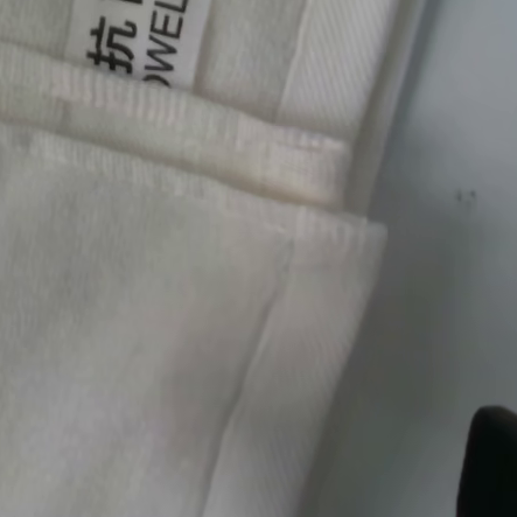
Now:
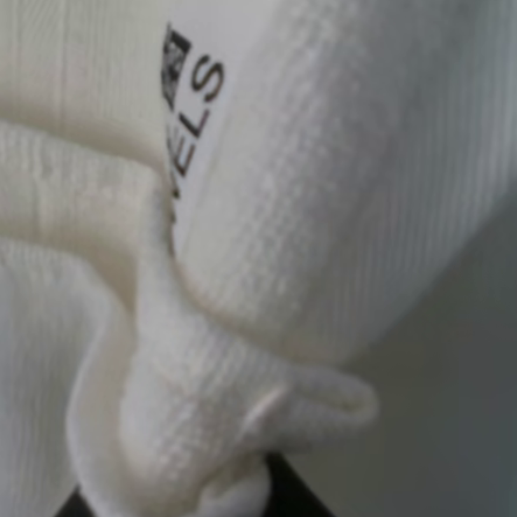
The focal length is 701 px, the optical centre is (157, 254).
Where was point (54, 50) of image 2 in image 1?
out of view
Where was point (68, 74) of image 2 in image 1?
out of view
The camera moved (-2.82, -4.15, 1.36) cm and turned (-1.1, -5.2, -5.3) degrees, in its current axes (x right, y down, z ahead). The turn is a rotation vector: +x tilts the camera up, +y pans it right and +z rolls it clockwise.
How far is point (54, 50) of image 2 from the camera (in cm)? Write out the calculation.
In image 1: out of view, so can't triangulate
Estimated depth ≈ 15.1 cm
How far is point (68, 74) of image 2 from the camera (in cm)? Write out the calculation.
In image 1: out of view, so can't triangulate
Estimated depth ≈ 15.1 cm
